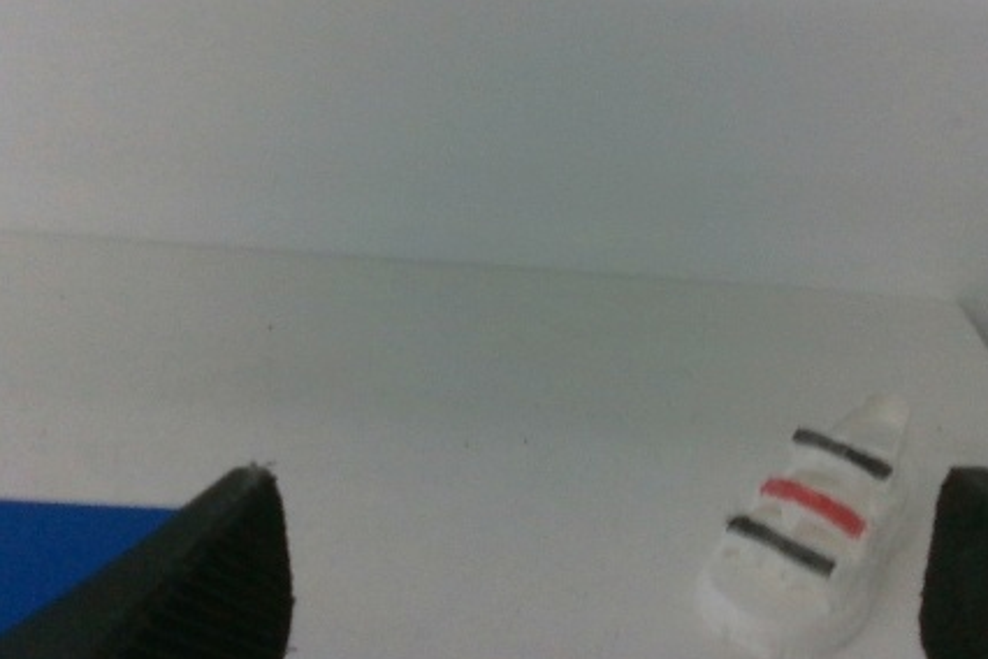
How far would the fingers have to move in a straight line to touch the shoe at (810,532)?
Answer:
291 mm
